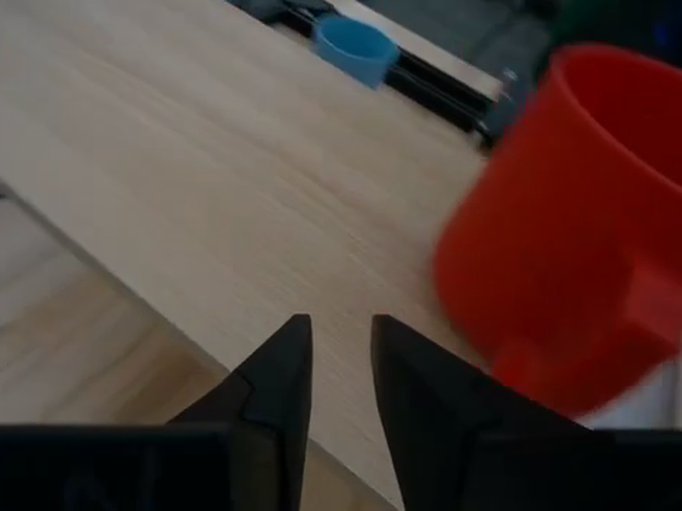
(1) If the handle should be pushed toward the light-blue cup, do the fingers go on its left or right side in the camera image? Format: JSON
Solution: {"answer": "right"}
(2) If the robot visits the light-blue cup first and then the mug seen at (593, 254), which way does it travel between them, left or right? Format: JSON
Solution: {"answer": "right"}
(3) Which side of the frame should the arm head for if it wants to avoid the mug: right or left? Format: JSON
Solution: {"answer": "left"}
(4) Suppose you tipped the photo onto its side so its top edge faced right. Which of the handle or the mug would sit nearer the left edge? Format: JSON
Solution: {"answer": "the handle"}
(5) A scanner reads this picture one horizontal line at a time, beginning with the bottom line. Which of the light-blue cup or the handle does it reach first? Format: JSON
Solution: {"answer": "the handle"}
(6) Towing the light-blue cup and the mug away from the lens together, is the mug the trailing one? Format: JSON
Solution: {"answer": "yes"}
